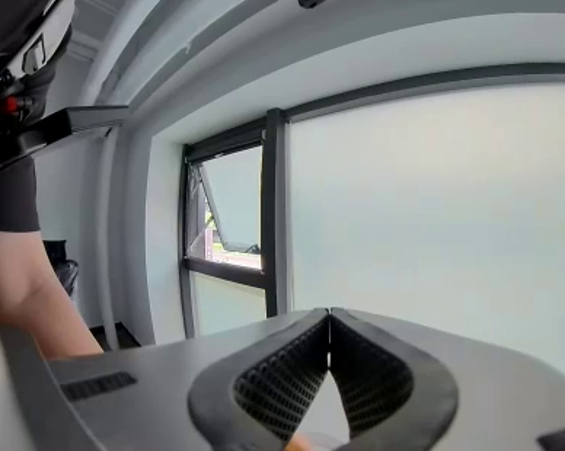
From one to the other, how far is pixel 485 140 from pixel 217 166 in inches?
61.88

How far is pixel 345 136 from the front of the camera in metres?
0.900

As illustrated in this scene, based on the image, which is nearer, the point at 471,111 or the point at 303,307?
the point at 471,111

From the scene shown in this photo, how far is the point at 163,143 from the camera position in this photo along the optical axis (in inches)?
57.37

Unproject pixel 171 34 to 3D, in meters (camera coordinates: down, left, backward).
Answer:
(-0.755, 0.501, -0.693)

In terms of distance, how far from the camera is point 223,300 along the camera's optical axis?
1.461 m

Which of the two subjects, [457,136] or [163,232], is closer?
[457,136]

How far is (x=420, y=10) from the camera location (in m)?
0.378

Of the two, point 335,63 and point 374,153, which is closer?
point 335,63

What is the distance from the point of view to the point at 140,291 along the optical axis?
1.565 metres

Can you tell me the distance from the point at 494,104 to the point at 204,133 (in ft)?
5.088

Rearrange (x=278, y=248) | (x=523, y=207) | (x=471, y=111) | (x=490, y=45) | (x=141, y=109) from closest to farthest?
(x=490, y=45)
(x=523, y=207)
(x=471, y=111)
(x=278, y=248)
(x=141, y=109)

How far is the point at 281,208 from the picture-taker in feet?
3.527

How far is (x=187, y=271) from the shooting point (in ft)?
5.363

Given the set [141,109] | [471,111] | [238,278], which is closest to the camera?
[471,111]

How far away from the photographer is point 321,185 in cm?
99.1

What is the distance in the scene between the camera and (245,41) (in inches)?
31.42

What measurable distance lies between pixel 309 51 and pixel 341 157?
0.462 meters

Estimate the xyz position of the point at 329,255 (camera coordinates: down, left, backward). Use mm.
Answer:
(139, -211, -986)

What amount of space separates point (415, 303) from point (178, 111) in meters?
1.547

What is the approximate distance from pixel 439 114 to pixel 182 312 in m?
2.018

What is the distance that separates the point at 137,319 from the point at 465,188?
234.1 cm

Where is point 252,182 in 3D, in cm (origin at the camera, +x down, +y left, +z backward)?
(-26.2, 18.9, -136.2)
